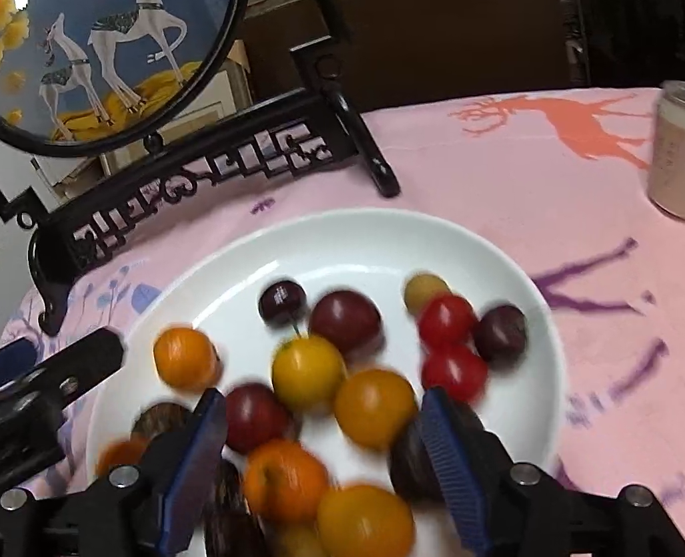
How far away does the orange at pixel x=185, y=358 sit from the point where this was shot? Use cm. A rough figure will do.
22cm
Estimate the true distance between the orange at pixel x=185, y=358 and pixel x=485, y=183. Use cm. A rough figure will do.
26cm
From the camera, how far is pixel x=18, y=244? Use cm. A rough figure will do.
99cm
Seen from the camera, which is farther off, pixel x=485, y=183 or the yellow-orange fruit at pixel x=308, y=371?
pixel x=485, y=183
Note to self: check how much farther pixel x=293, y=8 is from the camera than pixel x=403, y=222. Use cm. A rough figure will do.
63cm
